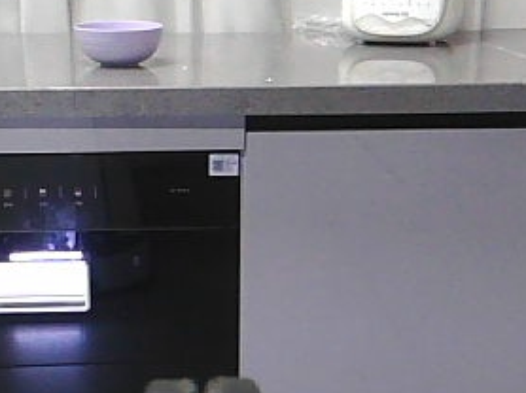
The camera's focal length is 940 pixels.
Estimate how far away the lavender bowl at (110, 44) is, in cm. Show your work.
Real span ≈ 11.6 cm
Opposite edges: (80, 44), (159, 44)
Span in the image = 159 − 80 = 79 px
Depth = focal length × real span ÷ span in the image = 940 × 11.6 ÷ 79 = 138.0 cm
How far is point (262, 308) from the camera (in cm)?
134.8
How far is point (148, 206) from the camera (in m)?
1.294
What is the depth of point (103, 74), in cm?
132.8
